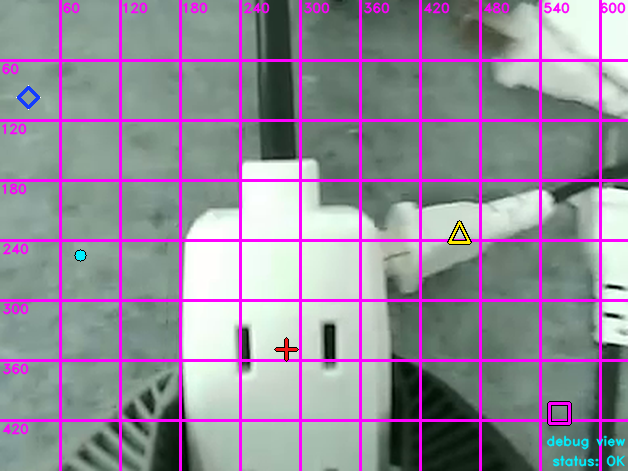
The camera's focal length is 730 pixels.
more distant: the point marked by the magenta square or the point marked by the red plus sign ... The point marked by the magenta square
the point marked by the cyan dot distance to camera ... 14.9 centimeters
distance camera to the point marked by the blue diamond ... 14.8 centimeters
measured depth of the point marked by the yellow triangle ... 15.0 centimeters
